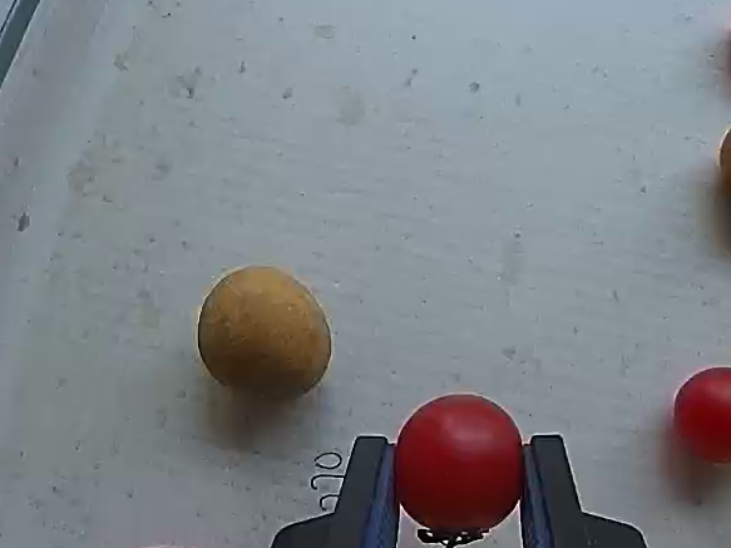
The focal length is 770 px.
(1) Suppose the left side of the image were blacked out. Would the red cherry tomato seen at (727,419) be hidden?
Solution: no
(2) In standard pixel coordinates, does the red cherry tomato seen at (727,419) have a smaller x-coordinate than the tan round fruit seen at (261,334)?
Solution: no
